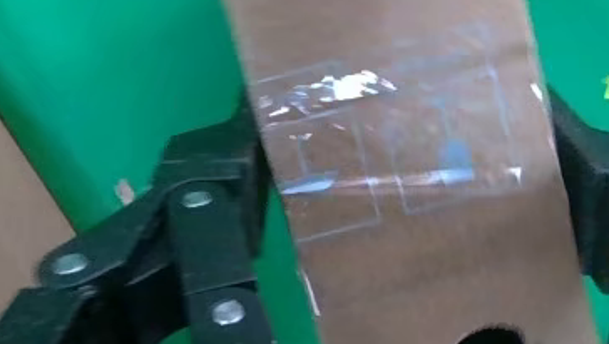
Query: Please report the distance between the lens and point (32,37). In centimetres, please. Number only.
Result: 28.2
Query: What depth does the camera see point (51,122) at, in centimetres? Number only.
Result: 28.9
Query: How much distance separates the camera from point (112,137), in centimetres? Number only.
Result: 29.4
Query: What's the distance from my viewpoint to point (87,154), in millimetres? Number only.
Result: 294
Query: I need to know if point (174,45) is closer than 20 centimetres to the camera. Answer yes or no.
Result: no
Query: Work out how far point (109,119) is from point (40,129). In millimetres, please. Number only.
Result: 26
